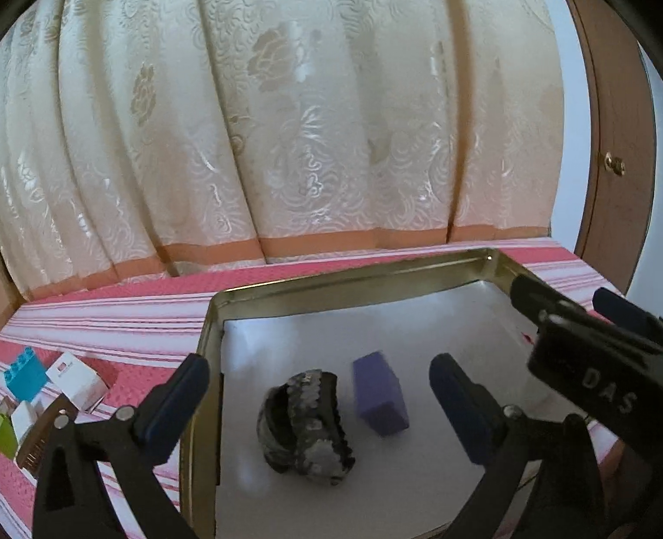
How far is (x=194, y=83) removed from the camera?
0.698 ft

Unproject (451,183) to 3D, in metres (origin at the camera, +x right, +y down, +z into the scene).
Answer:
(0.168, -0.120, 0.330)

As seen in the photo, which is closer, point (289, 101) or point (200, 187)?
point (289, 101)

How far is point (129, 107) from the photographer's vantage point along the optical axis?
0.239m

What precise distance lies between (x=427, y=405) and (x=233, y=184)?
300 mm

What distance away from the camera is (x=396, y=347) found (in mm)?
207

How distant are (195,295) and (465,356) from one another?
30.0 cm

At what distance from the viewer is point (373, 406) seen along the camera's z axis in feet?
0.397

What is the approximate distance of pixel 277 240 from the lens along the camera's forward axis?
0.349 meters

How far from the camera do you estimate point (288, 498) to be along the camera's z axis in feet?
0.346

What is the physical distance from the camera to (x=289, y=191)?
314mm

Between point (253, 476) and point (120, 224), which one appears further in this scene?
point (120, 224)

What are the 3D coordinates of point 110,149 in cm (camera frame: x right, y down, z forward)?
(-28.2, -16.0, 22.7)

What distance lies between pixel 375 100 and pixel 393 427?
1.089 feet

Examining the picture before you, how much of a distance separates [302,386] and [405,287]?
149mm

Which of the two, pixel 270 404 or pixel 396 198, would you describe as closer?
pixel 270 404

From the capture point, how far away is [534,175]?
1.078ft

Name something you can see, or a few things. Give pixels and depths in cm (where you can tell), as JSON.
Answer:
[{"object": "gold metal tray", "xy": [348, 283], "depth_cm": 23.7}, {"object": "blue brick", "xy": [24, 374]}, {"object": "purple block", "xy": [381, 394], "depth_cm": 12.5}, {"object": "green block", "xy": [2, 431]}, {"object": "white box", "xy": [76, 381]}, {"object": "brown comb", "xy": [37, 444]}]
